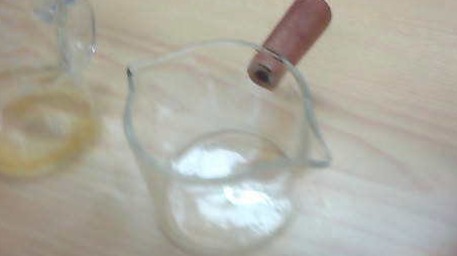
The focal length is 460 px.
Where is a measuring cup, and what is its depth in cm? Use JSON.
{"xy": [223, 144], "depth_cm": 20.2}
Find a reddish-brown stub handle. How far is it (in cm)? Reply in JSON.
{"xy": [302, 25], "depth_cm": 18.4}
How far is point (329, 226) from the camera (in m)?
0.178
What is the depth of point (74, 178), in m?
0.192
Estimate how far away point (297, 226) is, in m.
0.178
